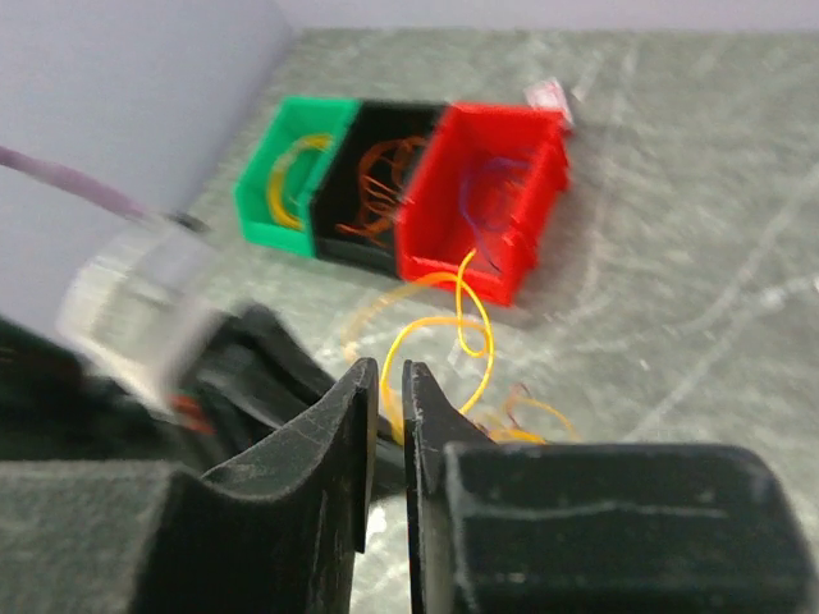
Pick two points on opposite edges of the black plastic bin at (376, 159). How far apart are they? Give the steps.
Actual span ≈ 18.3 cm
Edges: (348, 263), (393, 101)
Span in the image = √((393 − 348)² + (263 − 101)²) = 168 px
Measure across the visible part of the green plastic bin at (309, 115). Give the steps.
Actual span ≈ 18.3 cm
Edges: (267, 244), (312, 97)
Span in the image = √((312 − 267)² + (244 − 97)²) = 154 px
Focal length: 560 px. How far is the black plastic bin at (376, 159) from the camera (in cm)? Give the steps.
Depth = focal length × actual span / span in the image = 560 × 18.3 / 168 = 61.0 cm
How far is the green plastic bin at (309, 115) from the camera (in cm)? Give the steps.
Depth = focal length × actual span / span in the image = 560 × 18.3 / 154 = 66.5 cm
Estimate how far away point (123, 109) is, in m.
0.733
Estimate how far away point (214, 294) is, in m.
0.716
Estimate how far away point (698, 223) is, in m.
0.481
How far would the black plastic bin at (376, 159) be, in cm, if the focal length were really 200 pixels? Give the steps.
Depth = focal length × actual span / span in the image = 200 × 18.3 / 168 = 21.8 cm
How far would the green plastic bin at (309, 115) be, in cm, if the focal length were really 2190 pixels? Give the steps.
Depth = focal length × actual span / span in the image = 2190 × 18.3 / 154 = 260.2 cm
